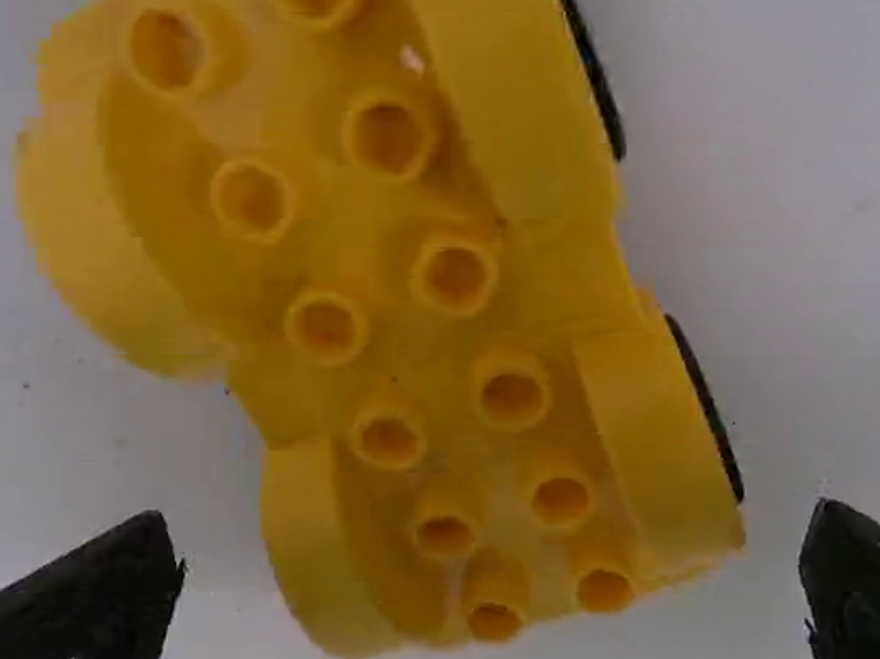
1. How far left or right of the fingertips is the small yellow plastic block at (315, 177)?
Left 1.8 cm.
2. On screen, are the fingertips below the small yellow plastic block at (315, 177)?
Yes.
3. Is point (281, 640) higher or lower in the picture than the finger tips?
Lower.
